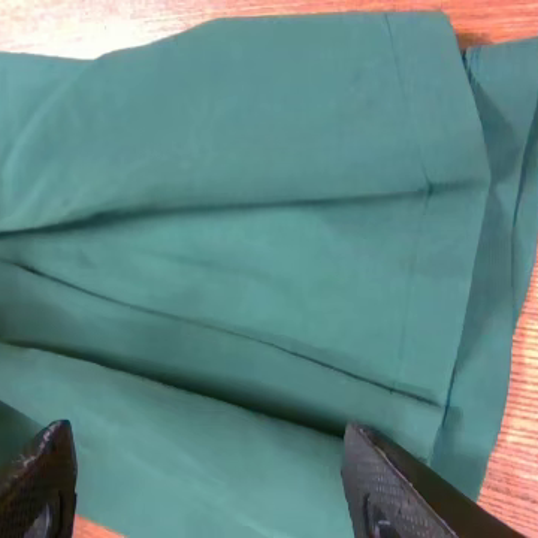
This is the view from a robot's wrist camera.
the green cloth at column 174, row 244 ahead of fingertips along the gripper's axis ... 15.5 cm
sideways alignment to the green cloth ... Left: 2.5 cm
